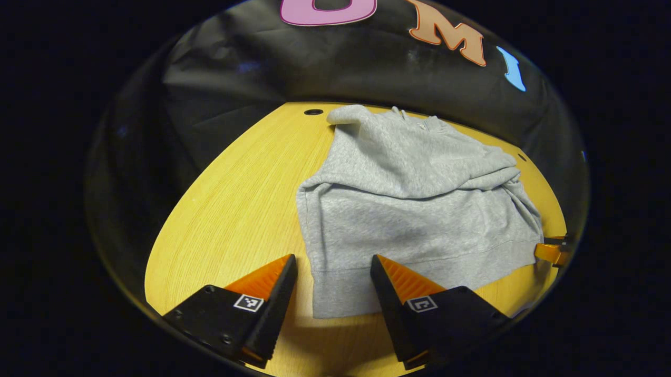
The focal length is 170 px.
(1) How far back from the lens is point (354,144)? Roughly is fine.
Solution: roughly 26 cm
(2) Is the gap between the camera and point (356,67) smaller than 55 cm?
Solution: yes
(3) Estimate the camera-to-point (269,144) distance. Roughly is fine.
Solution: roughly 30 cm
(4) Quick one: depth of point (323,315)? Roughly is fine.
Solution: roughly 10 cm
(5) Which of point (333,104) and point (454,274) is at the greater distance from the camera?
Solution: point (333,104)
